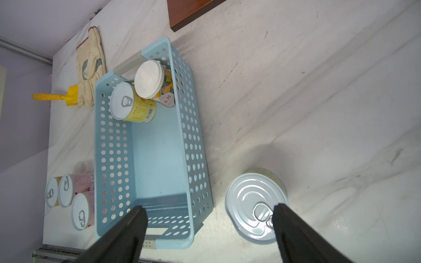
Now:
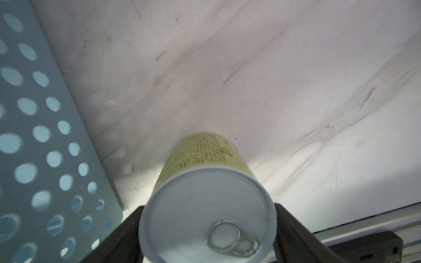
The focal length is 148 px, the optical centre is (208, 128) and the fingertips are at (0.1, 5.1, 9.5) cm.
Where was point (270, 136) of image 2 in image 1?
[306, 177]
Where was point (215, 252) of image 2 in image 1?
[256, 221]
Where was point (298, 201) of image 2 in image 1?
[344, 241]
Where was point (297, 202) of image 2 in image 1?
[343, 241]
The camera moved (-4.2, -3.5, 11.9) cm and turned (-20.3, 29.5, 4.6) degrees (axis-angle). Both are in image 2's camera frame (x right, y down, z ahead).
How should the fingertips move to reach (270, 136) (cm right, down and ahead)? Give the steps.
Same point in image 1: (306, 177)
Lens distortion: small
Without the rotation = (306, 177) rotated by (20.3, -29.5, -4.6) degrees = (217, 115)
Parallax in x = 217 − 270 = -53 px
Pixels from centre = 217 − 208 = 9 px
Depth = (focal length × move right − pixels from centre × move ahead) ÷ parallax = (148 × (-4.2) − 9 × 11.9) ÷ (-53) = (-621.6 − 107.1) ÷ (-53) = -728.7 ÷ (-53) = 13.7 cm
Right of the camera = (x − centre x) × depth ÷ focal length = (270 − 208) × 13.7 ÷ 148 = 5.7 cm
Down from the camera = (y − centre y) × depth ÷ focal length = (136 − 128) × 13.7 ÷ 148 = 0.7 cm
Offset = (right, down, depth) − fingertips = (5.7, 0.7, 13.7) − (0.1, 5.1, 9.5) = (5.6, -4.4, 4.2) cm
Between the fingers? no
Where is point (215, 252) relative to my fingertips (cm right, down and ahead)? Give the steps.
Same point in image 1: (256, 221)
Lens distortion: small
Without the rotation = (256, 221) rotated by (20.3, -29.5, -4.6) degrees = (180, 156)
Parallax in y = 156 − 252 = -96 px
Pixels from centre = 156 − 128 = 28 px
Depth = (focal length × move down − pixels from centre × move ahead) ÷ parallax = (148 × (-3.5) − 28 × 11.9) ÷ (-96) = (-518 − 333.2) ÷ (-96) = -851.2 ÷ (-96) = 8.9 cm
Right of the camera ≈ 0.5 cm
Down from the camera ≈ 6.9 cm
Offset = (right, down, depth) − fingertips = (0.5, 6.9, 8.9) − (0.1, 5.1, 9.5) = (0.4, 1.8, -0.6) cm
Between the fingers? maybe
